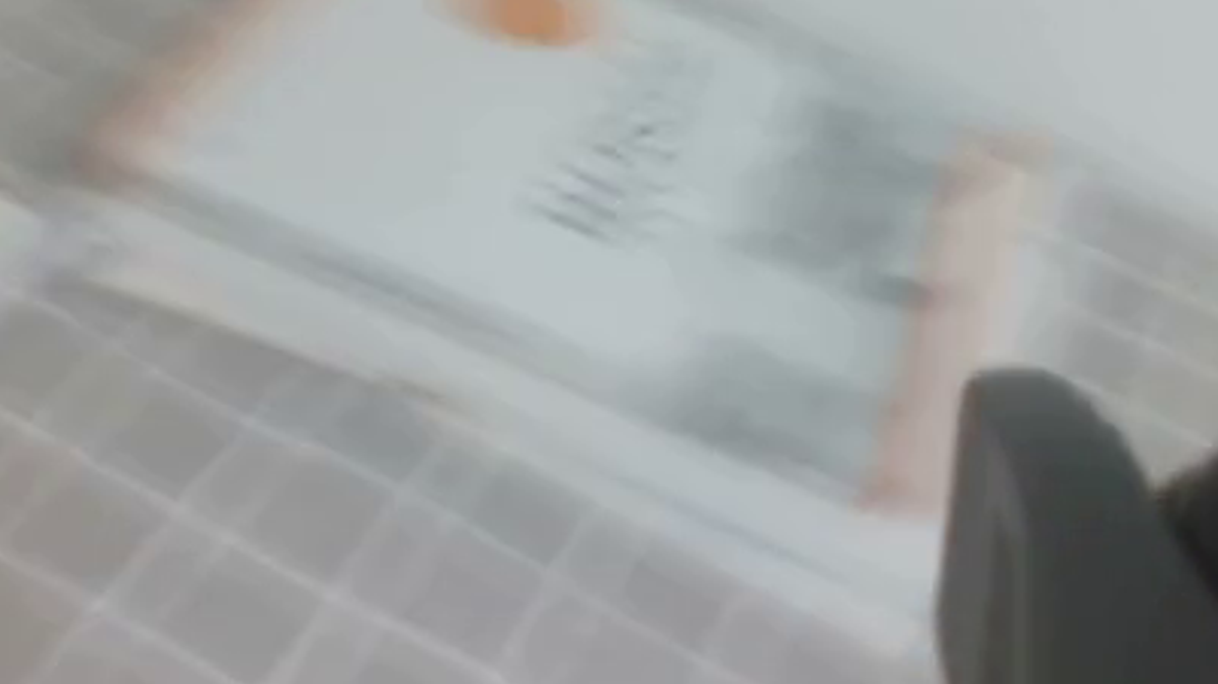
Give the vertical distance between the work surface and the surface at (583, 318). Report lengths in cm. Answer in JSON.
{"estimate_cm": 3.6}
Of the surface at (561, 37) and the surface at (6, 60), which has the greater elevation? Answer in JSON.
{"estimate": "surface at (561, 37)"}
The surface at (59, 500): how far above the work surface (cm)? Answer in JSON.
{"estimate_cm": 0.0}
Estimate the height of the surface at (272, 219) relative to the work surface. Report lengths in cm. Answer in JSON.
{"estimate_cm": 3.3}
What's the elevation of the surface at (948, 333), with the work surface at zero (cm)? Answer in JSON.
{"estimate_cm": 4.0}
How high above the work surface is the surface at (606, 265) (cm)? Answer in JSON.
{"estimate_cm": 3.8}
